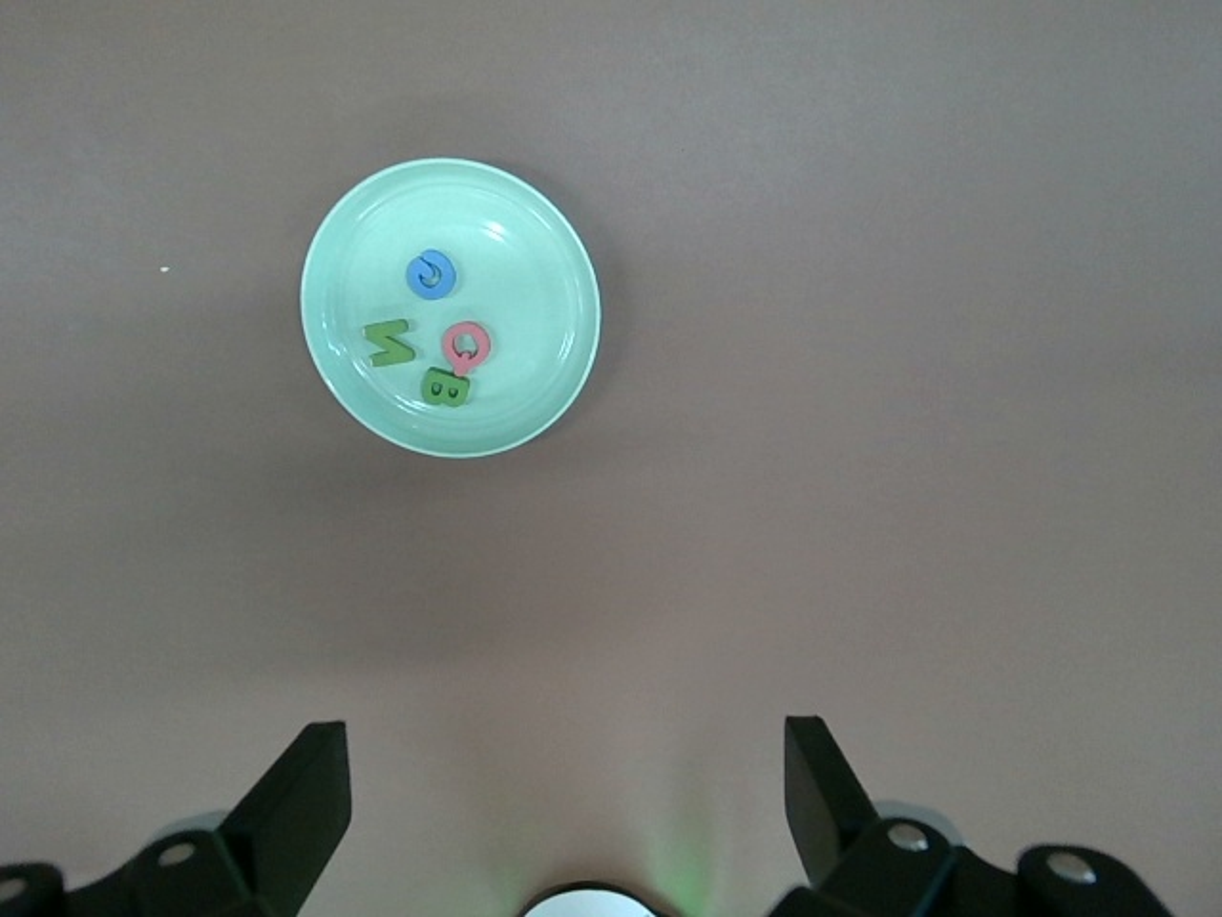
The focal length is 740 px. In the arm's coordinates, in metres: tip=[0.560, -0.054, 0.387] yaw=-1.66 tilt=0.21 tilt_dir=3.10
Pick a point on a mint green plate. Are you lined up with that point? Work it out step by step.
Mint green plate: pixel (524, 268)
Going straight down, the gripper lands at: (587, 379)
Error right in the image ≈ -0.042 m
Error up in the image ≈ 0.073 m
Image right, in the arm's axes = (cos(yaw), sin(yaw)) = (cos(-1.66), sin(-1.66)) = (-0.089, -0.996)
Image up, in the arm's axes = (-sin(yaw), cos(yaw)) = (0.996, -0.089)
Move = error right × image right + error up × image up = -0.042 × (-0.089, -0.996) + 0.073 × (0.996, -0.089) = (0.076, 0.035) m
Goal = tip + move = (0.560, -0.054) + (0.076, 0.035) = (0.636, -0.019) m
Distance to move = √(0.076² + 0.035²) = 0.084 m
Lined up (within 0.02 m)? 0.084 ≥ 0.02, so no
